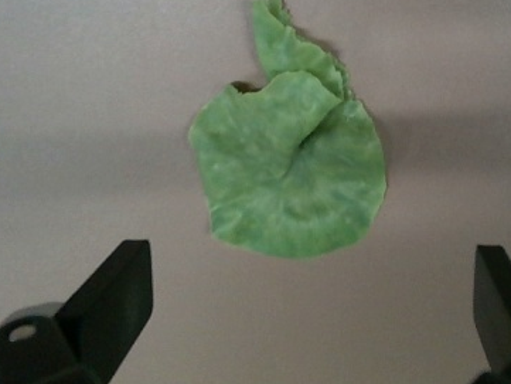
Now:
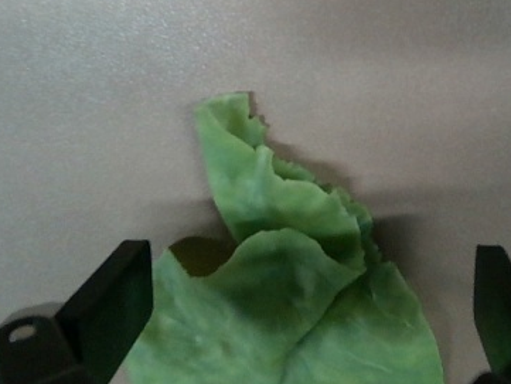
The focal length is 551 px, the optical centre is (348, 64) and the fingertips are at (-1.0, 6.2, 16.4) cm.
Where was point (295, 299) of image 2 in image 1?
[303, 112]
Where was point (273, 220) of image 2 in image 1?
[293, 67]
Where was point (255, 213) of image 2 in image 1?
[282, 65]
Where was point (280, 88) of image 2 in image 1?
out of view
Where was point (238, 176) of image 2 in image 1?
[273, 42]
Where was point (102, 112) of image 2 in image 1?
[191, 1]
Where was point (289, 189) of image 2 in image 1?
[304, 48]
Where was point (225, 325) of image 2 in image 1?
[259, 130]
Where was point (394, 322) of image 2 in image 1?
[358, 133]
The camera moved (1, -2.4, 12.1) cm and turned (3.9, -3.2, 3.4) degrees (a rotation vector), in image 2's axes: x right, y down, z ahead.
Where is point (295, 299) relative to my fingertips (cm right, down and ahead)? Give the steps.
Match in image 1: (303, 112)
Lens distortion: small
Corrected for the turn = (303, 112) rotated by (-3.9, 3.2, -3.4) degrees = (338, 152)
Disparity in y = 152 - 299 = -147 px
Pixels from centre = 152 - 64 = 88 px
Depth = (focal length * move down - pixels from centre * move ahead) / disparity = (551 * (-2.4) - 88 * 12.1) / (-147) = (-1322.4 - 1064.8) / (-147) = -2387.2 / (-147) = 16.2 cm
Right of the camera = (x - centre x) * depth / focal length = (295 - 348) * 16.2 / 551 = -1.6 cm
Down from the camera = (y - centre y) * depth / focal length = (299 - 64) * 16.2 / 551 = 6.9 cm
From the fingertips = (right, down, depth) - fingertips = (-1.6, 6.9, 16.2) - (-1.0, 6.2, 16.4) = (-0.6, 0.7, -0.2) cm
Is that point where the fingertips would close? yes
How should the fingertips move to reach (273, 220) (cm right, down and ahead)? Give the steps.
Match in image 1: (293, 67)
Lens distortion: small
Corrected for the turn = (293, 67) rotated by (-3.9, 3.2, -3.4) degrees = (325, 107)
Disparity in y = 107 - 220 = -113 px
Pixels from centre = 107 - 64 = 43 px
Depth = (focal length * move down - pixels from centre * move ahead) / disparity = (551 * (-2.4) - 43 * 12.1) / (-113) = (-1322.4 - 520.3) / (-113) = -1842.7 / (-113) = 16.3 cm
Right of the camera = (x - centre x) * depth / focal length = (273 - 348) * 16.3 / 551 = -2.2 cm
Down from the camera = (y - centre y) * depth / focal length = (220 - 64) * 16.3 / 551 = 4.6 cm
From the fingertips = (right, down, depth) - fingertips = (-2.2, 4.6, 16.3) - (-1.0, 6.2, 16.4) = (-1.2, -1.6, -0.1) cm
Is that point where the fingertips would close? maybe
